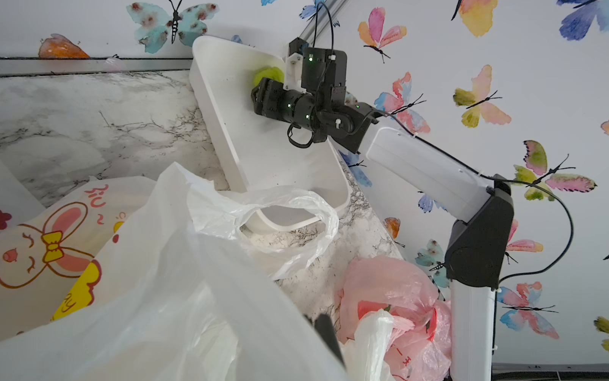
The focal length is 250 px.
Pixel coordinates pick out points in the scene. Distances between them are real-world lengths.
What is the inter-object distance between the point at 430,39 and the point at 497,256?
0.481 metres

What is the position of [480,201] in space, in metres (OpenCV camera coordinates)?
(0.202, 0.012, 0.292)

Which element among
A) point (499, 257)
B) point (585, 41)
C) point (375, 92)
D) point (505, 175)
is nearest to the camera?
point (499, 257)

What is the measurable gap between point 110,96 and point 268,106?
229 millimetres

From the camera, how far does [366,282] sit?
18.00 inches

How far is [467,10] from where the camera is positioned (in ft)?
1.673

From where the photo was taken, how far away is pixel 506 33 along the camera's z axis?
49.0 centimetres

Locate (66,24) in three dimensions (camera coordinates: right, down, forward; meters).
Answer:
(-0.310, -0.202, 0.327)

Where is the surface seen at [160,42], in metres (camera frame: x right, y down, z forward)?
(-0.251, -0.241, 0.436)

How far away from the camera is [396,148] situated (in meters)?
0.327

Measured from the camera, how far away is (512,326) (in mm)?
683

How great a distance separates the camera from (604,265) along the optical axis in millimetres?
530

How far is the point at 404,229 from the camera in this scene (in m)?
0.763

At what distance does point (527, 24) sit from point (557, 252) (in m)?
0.457

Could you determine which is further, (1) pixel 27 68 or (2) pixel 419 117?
(2) pixel 419 117

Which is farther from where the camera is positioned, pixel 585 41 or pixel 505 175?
pixel 505 175

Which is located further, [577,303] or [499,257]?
[577,303]

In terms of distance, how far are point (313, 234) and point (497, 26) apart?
53.4cm

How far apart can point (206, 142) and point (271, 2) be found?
0.315m

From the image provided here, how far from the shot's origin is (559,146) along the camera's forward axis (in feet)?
1.653

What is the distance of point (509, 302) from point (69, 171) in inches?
36.73

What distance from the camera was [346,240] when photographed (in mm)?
587

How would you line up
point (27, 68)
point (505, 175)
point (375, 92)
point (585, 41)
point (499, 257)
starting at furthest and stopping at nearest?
point (375, 92) → point (505, 175) → point (585, 41) → point (27, 68) → point (499, 257)
